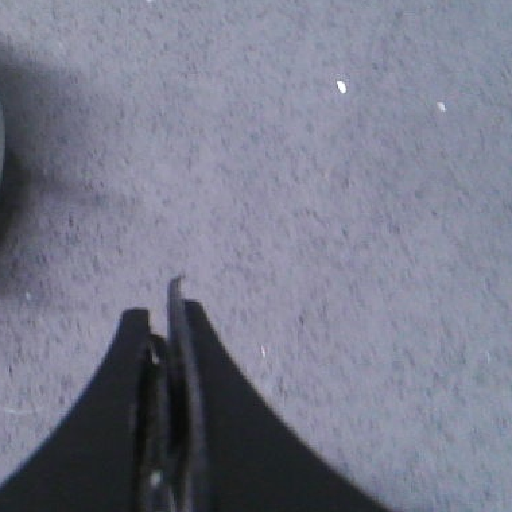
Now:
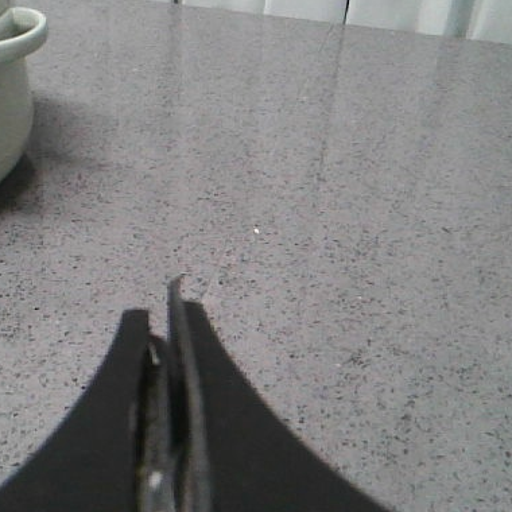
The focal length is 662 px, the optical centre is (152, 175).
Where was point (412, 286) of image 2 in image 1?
[502, 449]
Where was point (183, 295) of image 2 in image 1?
hidden
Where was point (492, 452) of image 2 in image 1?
out of view
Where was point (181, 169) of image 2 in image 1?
[203, 205]
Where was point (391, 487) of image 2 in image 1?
out of view
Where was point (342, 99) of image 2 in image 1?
[429, 58]
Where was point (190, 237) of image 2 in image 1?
hidden
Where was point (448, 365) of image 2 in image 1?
out of view
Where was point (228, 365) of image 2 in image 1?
on the gripper
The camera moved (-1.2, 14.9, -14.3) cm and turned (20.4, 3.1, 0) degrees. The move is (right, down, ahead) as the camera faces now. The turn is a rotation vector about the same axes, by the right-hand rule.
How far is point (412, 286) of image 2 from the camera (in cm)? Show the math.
Same point in image 1: (502, 449)
Lens distortion: small
With the camera's turn undone = (502, 449) rotated by (-20.4, -3.1, 0) degrees = (539, 774)
Parallax in y = 774 − 286 = 488 px
Pixels from centre = 774 − 175 = 599 px
Depth = (focal length × move down − pixels from centre × move ahead) ÷ parallax = (662 × 14.9 − 599 × (-14.3)) ÷ 488 = (9863.8 − (-8565.7)) ÷ 488 = 18429.5 ÷ 488 = 37.8 cm
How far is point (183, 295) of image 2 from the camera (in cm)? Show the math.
Same point in image 1: hidden, so can't triangulate
Estimated depth ≈ 37.1 cm
